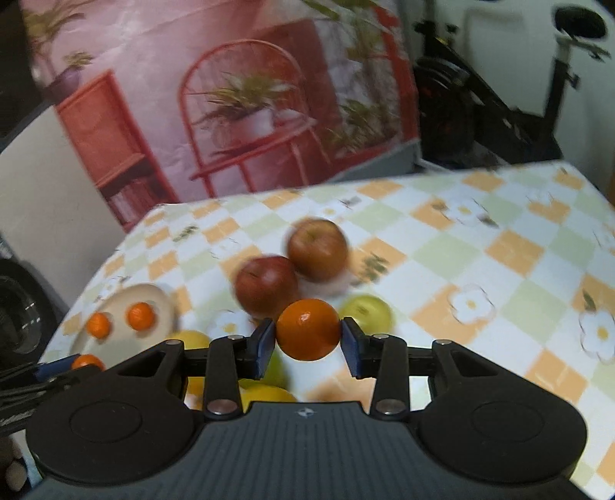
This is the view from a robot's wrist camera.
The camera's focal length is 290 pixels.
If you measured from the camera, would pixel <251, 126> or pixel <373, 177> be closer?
Pixel <251, 126>.

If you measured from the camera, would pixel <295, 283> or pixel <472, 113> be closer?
Pixel <295, 283>.

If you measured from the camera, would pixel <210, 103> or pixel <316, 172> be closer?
Pixel <210, 103>.

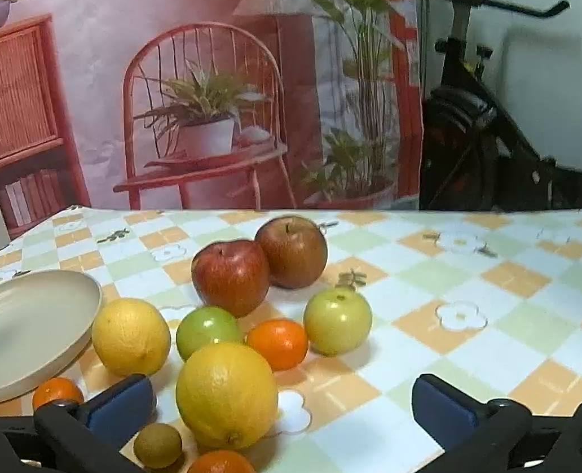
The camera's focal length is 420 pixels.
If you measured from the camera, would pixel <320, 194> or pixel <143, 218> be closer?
Pixel <143, 218>.

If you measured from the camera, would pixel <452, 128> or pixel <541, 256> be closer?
Pixel <541, 256>.

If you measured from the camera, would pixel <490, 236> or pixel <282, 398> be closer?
Pixel <282, 398>.

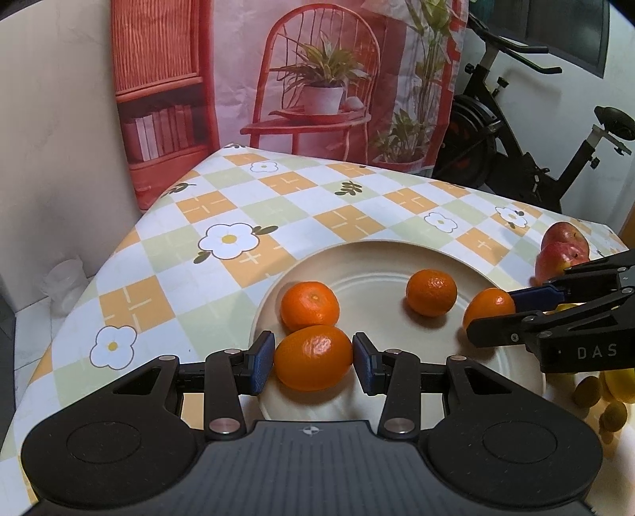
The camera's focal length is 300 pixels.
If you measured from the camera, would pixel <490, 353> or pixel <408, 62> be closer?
Pixel <490, 353>.

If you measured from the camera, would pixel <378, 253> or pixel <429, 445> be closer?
Pixel <429, 445>.

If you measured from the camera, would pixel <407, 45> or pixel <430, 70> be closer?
Pixel <407, 45>.

